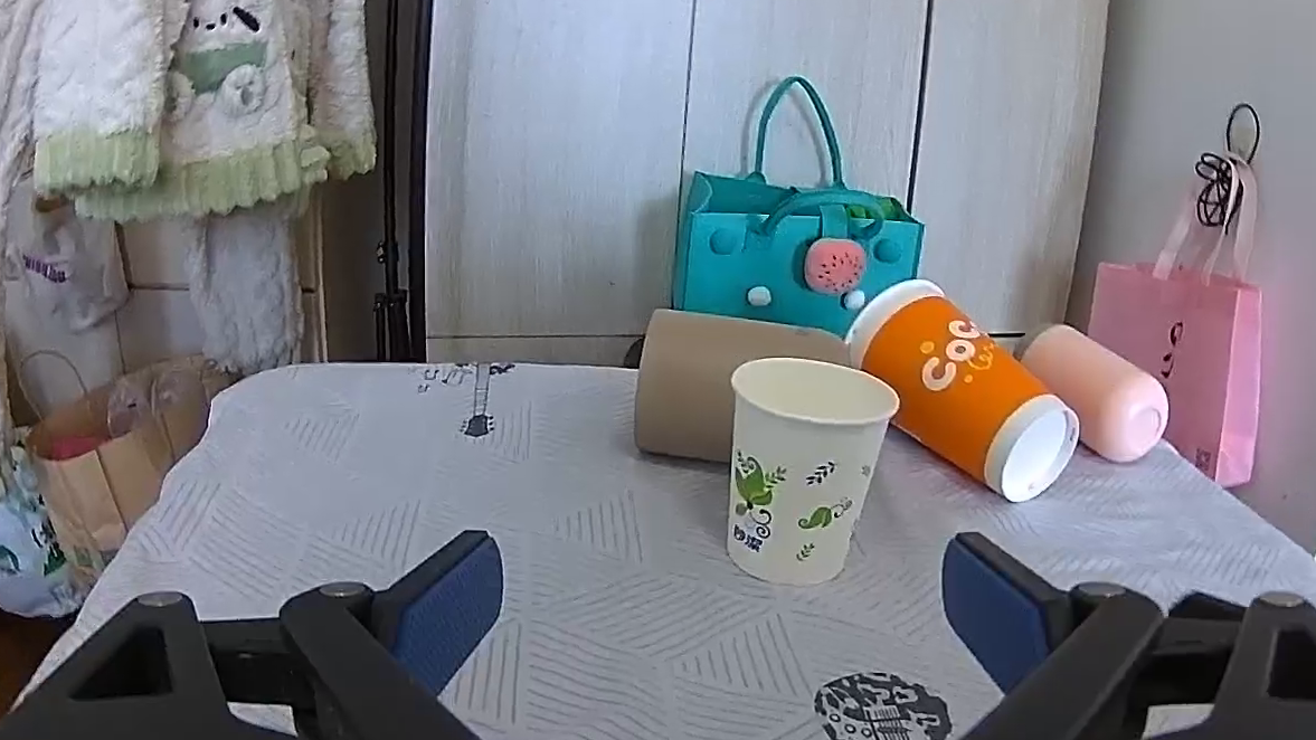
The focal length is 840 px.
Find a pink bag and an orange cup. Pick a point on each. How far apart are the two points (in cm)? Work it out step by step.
Pink bag: pixel (1191, 328), depth ~ 96.3 cm
Orange cup: pixel (973, 402), depth ~ 42.3 cm
Offset in the image plane ~ 49.2 cm
Depth offset = 96.3 - 42.3 = 54.0 cm
Distance = sqrt(offset in the image plane**2 + depth offset**2) = sqrt(49.2**2 + 54.0**2) = 73.1 cm
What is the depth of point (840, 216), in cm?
97.7
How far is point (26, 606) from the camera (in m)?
0.83
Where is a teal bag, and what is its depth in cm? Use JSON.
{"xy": [761, 252], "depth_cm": 96.3}
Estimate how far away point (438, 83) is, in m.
0.99
